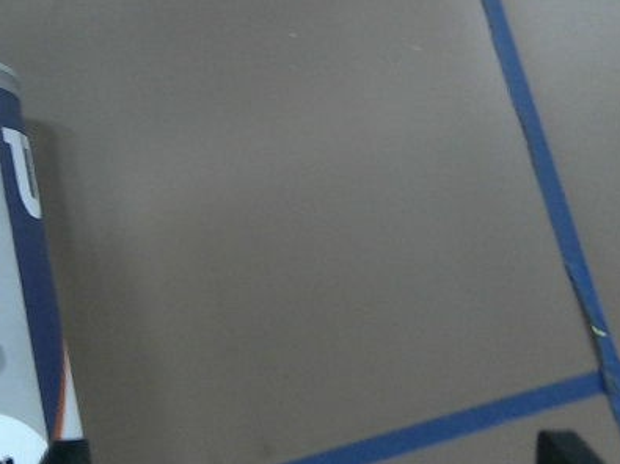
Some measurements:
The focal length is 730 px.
distance camera to the surface at [361, 430] ... 29.5 cm
true distance the surface at [339, 217] to the surface at [421, 185] ... 3.8 cm
the surface at [375, 79] distance from viewpoint ... 31.2 cm
direct distance the surface at [375, 79]–the surface at [430, 436] ... 14.9 cm
Distance (the surface at [482, 287], the surface at [247, 176]) ... 10.8 cm
depth at the surface at [339, 217] ... 30.3 cm
camera range to the surface at [247, 176] ... 29.7 cm
